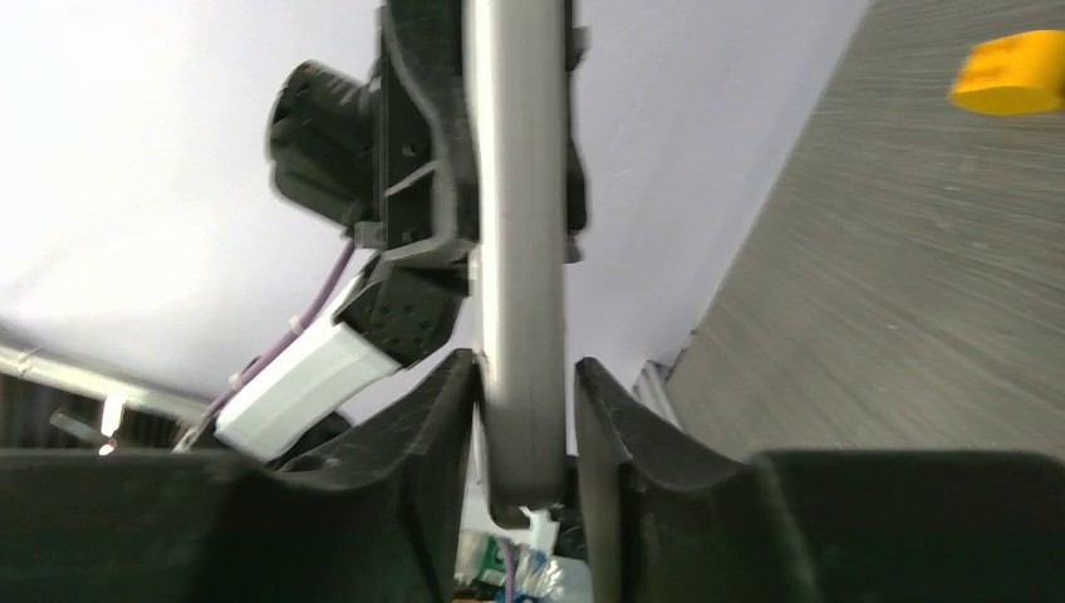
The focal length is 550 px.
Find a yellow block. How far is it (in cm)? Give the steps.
Location: (1011, 78)
Endpoints: (1006, 37), (1006, 114)
Size in the image = 114 - 37 = 77 px
Real size ≈ 4.6 cm
Distance from the camera = focal length * real size / size in the image = 550 * 4.6 / 77 = 32.9 cm
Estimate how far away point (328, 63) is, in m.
0.627
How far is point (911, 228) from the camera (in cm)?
38.7
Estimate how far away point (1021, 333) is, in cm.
28.9
